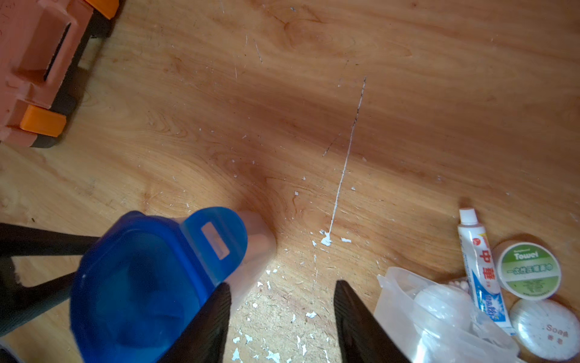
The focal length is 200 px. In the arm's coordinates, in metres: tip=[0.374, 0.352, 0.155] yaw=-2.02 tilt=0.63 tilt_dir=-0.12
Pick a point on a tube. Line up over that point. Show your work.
Tube: pixel (481, 270)
Spot straight below the gripper: (312, 242)
Gap right in the picture ≈ 0.150 m
Gap up in the picture ≈ -0.014 m
Picture right, in the arm's axes = (cos(yaw), sin(yaw)) = (cos(-2.02), sin(-2.02)) = (-0.434, -0.901)
Picture up, in the arm's axes = (-sin(yaw), cos(yaw)) = (0.901, -0.434)
Move = gap right × picture right + gap up × picture up = 0.150 × (-0.434, -0.901) + (-0.014) × (0.901, -0.434) = (-0.078, -0.129) m
New position = tip + move = (0.374, 0.352) + (-0.078, -0.129) = (0.296, 0.223) m
Length of the move = √((-0.078)² + (-0.129)²) = 0.151 m
Already lined up (within 0.02 m)? 0.151 ≥ 0.02, so no
